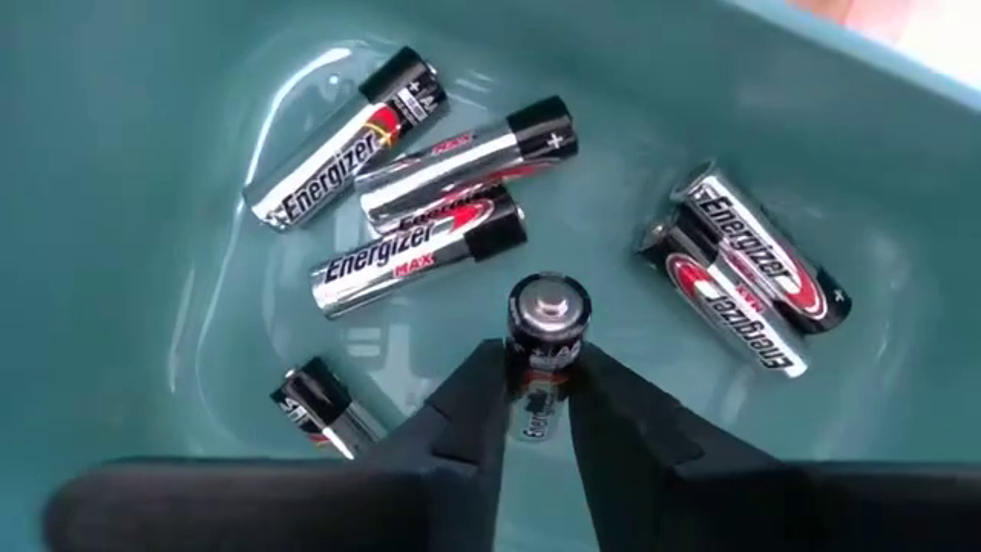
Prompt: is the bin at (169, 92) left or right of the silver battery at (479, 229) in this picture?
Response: Left

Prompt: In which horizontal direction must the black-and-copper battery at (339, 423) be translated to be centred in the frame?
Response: Right

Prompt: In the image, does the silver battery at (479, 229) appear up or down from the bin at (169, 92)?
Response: Down

